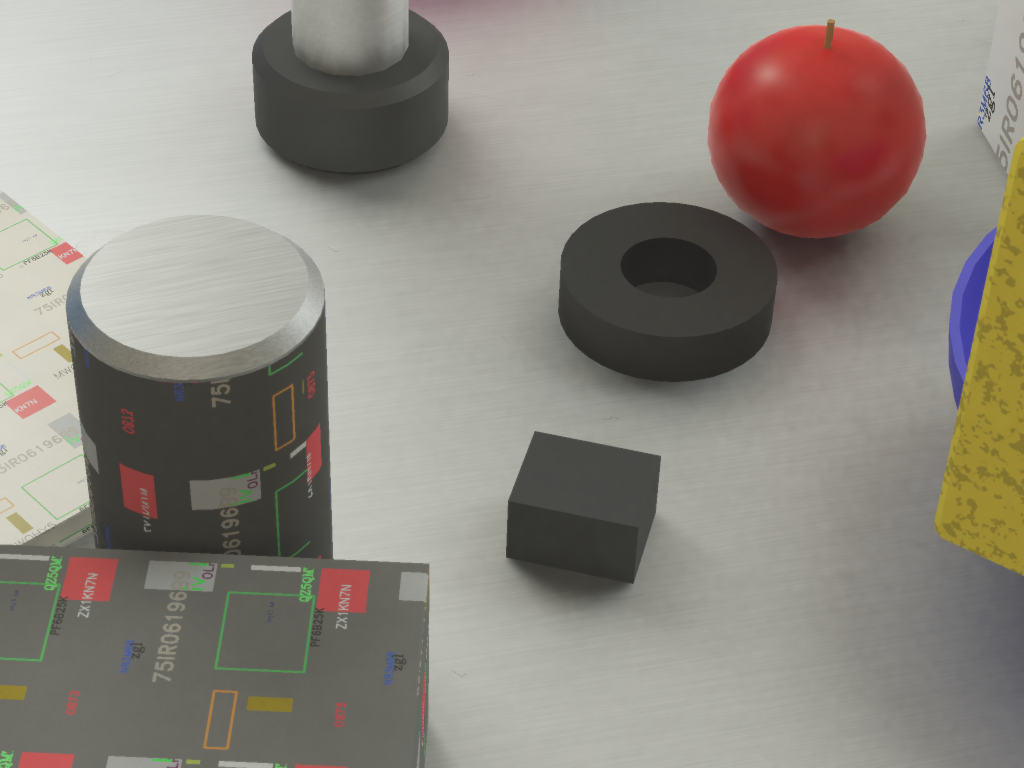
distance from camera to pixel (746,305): 76.7cm
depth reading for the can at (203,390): 58.4cm
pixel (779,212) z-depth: 79.7cm
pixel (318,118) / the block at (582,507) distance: 21.0cm
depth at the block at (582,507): 68.8cm
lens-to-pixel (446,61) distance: 84.7cm
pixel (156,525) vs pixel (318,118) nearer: Pixel (156,525)
